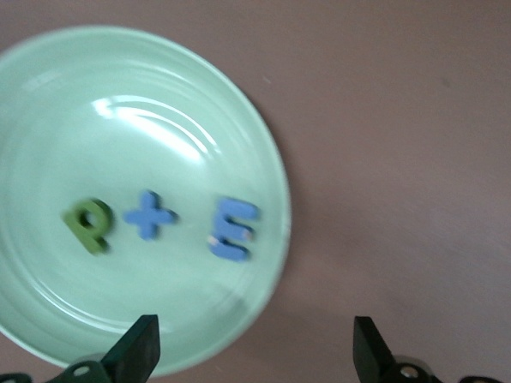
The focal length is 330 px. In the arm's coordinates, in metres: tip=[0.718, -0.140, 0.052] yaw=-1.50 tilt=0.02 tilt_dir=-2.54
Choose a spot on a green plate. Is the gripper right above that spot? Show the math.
Green plate: pixel (115, 113)
Going straight down, the gripper lands at: (259, 309)
Error right in the image ~ -0.084 m
Error up in the image ~ 0.117 m
Image right, in the arm's axes = (cos(yaw), sin(yaw)) = (cos(-1.50), sin(-1.50)) = (0.071, -0.997)
Image up, in the arm's axes = (-sin(yaw), cos(yaw)) = (0.997, 0.071)
Move = error right * image right + error up * image up = -0.084 * (0.071, -0.997) + 0.117 * (0.997, 0.071) = (0.111, 0.092) m
Goal = tip + move = (0.718, -0.140) + (0.111, 0.092) = (0.829, -0.048) m
Length of the move = sqrt(0.111**2 + 0.092**2) = 0.144 m
Lined up (within 0.02 m)? 0.144 >= 0.02, so no
